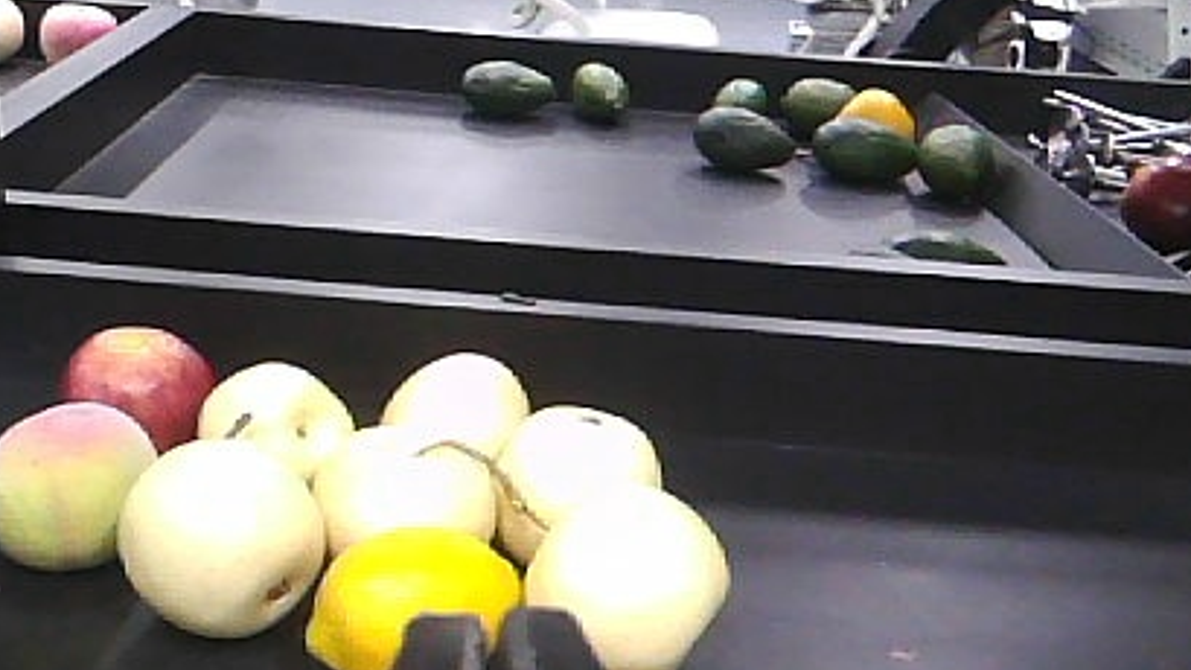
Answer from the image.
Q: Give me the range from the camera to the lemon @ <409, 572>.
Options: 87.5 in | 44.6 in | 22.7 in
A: 22.7 in
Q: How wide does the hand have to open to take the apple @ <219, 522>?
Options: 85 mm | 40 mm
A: 85 mm
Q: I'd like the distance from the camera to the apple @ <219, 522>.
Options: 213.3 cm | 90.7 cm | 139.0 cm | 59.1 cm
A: 59.1 cm
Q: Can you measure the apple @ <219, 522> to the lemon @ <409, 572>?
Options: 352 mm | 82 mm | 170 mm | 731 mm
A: 82 mm
